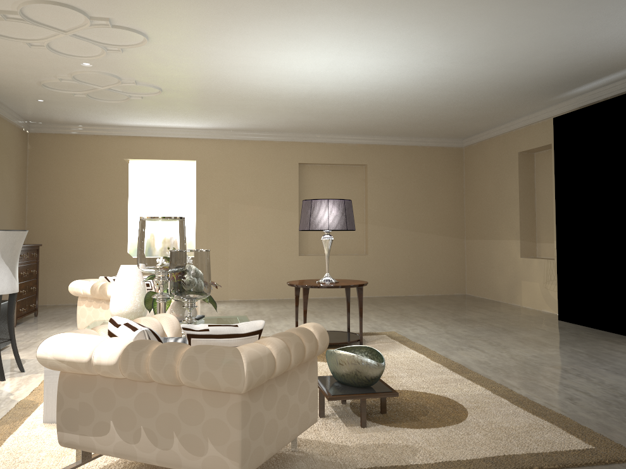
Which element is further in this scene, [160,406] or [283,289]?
[283,289]

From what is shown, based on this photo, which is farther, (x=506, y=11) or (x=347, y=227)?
(x=347, y=227)

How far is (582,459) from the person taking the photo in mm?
2237

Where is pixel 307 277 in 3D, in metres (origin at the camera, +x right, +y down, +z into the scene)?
(-0.08, 0.62, 8.05)

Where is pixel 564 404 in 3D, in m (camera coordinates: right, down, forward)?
(1.33, 0.89, 3.00)

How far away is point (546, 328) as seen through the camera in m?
5.41

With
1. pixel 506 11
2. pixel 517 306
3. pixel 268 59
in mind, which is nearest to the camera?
pixel 506 11

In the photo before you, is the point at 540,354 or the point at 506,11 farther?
the point at 540,354

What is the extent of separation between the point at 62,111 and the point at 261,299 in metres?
3.51

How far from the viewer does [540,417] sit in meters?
2.75

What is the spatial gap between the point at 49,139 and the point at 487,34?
582cm

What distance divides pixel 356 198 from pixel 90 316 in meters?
4.79

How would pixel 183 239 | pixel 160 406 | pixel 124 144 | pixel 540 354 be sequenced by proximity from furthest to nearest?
1. pixel 124 144
2. pixel 540 354
3. pixel 183 239
4. pixel 160 406

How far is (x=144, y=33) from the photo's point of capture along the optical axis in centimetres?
403

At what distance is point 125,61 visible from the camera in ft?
15.4

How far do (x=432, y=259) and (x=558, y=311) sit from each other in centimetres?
267

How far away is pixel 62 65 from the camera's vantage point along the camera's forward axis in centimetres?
479

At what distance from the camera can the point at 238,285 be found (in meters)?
7.86

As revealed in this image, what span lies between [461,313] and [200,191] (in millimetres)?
3808

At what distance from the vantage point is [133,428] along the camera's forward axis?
73.2 inches

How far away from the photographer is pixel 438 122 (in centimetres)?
722

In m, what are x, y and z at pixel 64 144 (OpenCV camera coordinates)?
(-3.30, -1.20, 7.41)

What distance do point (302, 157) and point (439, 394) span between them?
5.35m
